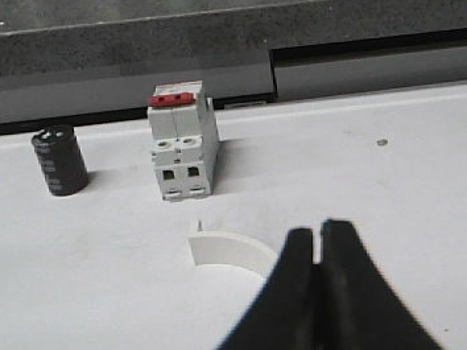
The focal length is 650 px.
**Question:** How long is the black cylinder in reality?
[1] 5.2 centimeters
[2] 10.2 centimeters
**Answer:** 1

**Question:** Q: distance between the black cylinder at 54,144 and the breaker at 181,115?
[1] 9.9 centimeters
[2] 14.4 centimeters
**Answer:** 1

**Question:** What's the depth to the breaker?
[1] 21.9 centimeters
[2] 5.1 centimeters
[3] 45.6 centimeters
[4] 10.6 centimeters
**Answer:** 3

